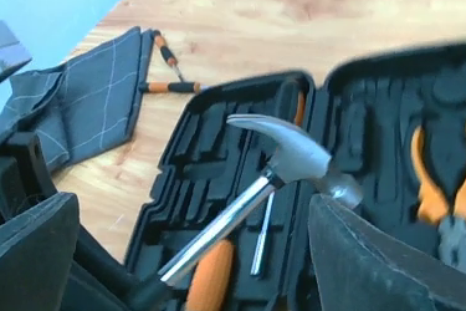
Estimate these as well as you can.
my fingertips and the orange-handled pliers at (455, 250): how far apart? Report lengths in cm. 22.3 centimeters
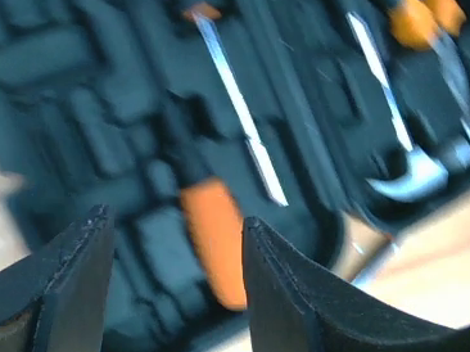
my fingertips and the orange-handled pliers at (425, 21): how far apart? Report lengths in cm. 21.6 centimeters
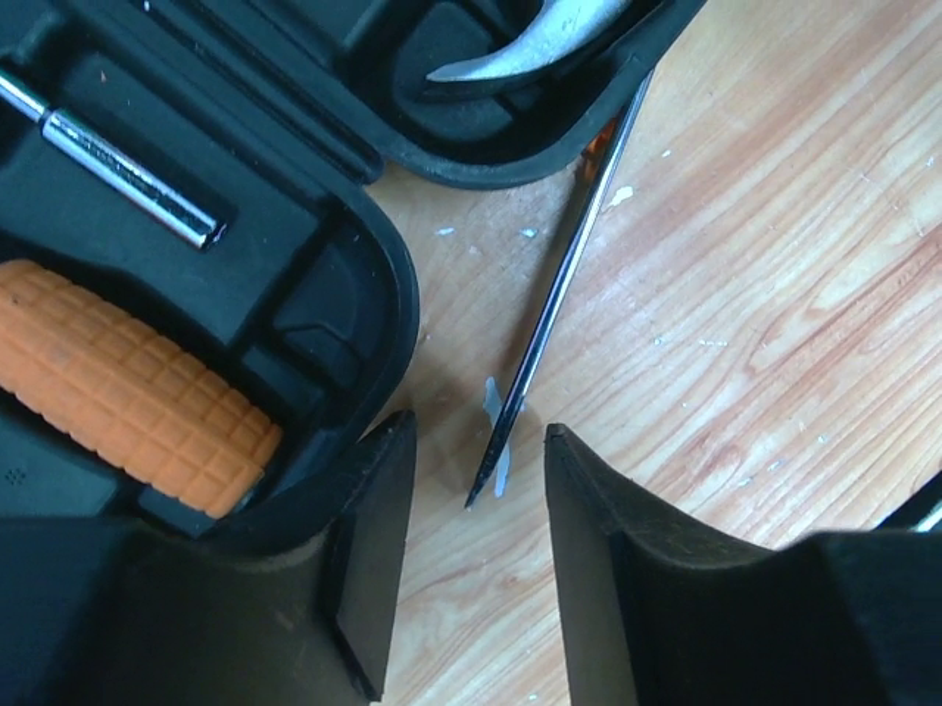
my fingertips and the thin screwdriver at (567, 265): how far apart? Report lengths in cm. 4.8 centimeters
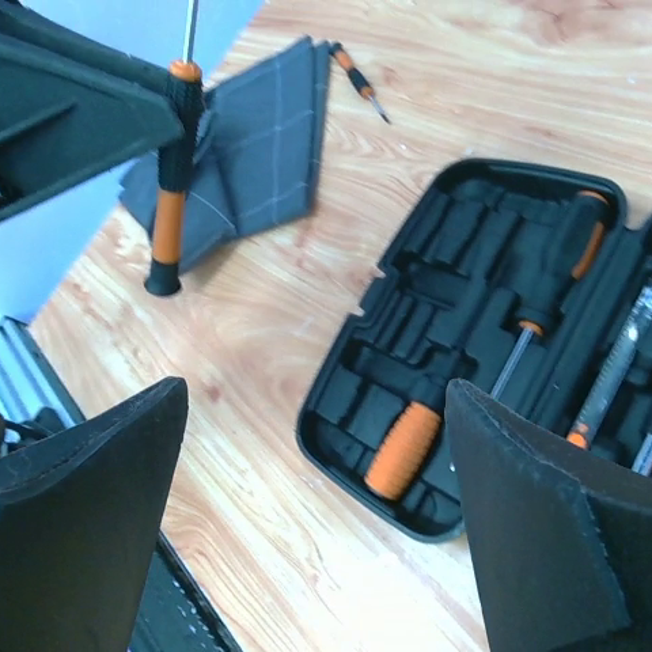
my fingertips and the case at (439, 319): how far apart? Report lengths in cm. 22.8 centimeters
